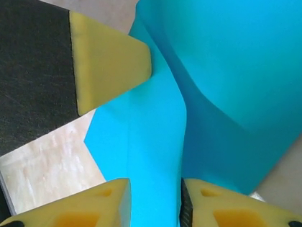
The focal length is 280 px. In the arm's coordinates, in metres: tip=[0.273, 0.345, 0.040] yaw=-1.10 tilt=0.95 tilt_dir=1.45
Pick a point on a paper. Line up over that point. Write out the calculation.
Paper: at (270, 17)
Going straight down, the gripper lands at: (208, 176)
Offset right in the image ≈ 0.026 m
Offset up in the image ≈ 0.058 m
Image right, in the arm's axes = (cos(yaw), sin(yaw)) = (cos(-1.10), sin(-1.10)) = (0.454, -0.891)
Image up, in the arm's axes = (-sin(yaw), cos(yaw)) = (0.891, 0.454)
Move = offset right * image right + offset up * image up = 0.026 * (0.454, -0.891) + 0.058 * (0.891, 0.454) = (0.063, 0.003) m
Goal = tip + move = (0.273, 0.345) + (0.063, 0.003) = (0.336, 0.348) m
Length of the move = sqrt(0.063^2 + 0.003^2) = 0.063 m
Lined up already (within 0.02 m)? 0.063 >= 0.02, so no
